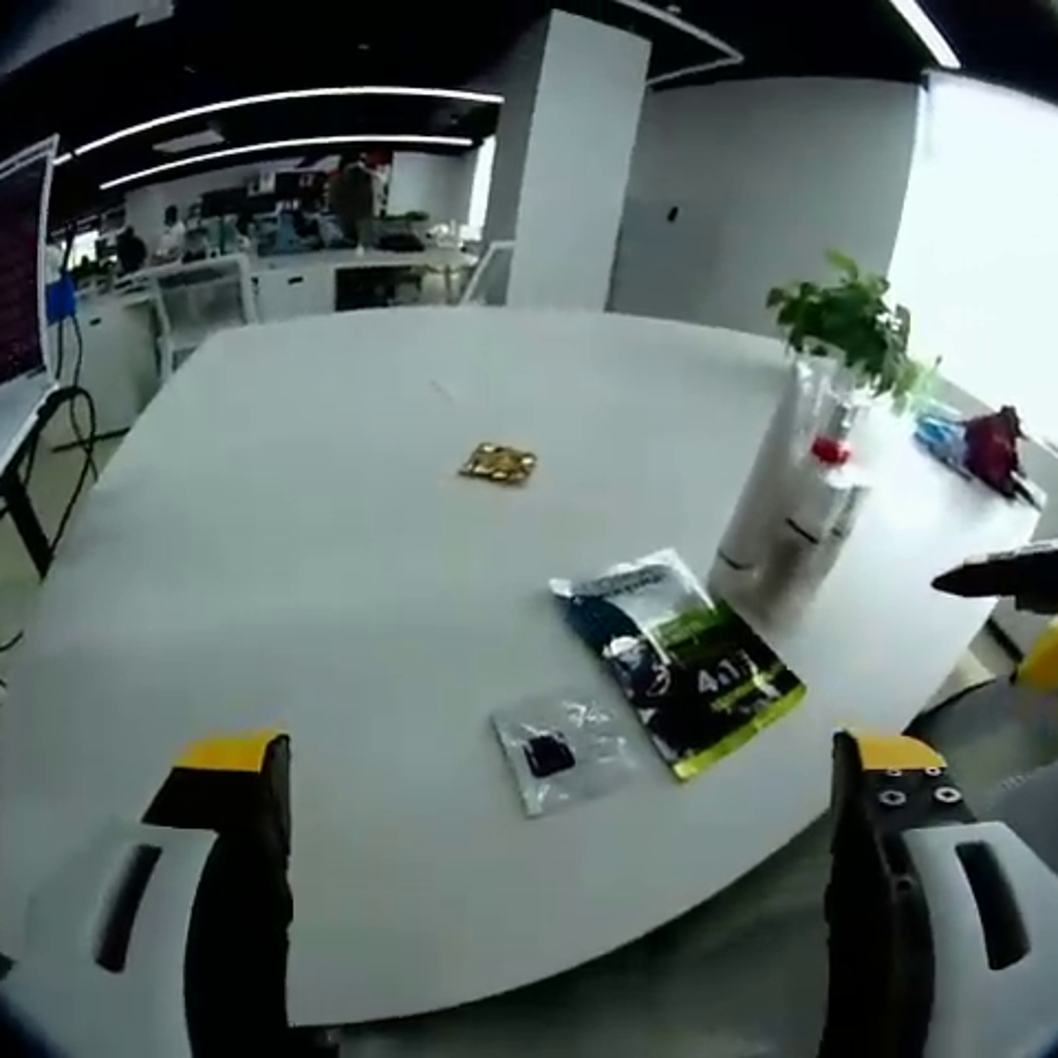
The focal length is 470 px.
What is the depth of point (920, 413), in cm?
113.5
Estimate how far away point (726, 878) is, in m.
0.17
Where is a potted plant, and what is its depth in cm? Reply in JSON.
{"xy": [840, 320], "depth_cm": 80.4}
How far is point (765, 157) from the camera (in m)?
2.04
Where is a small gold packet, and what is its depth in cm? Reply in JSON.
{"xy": [499, 463], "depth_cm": 44.6}
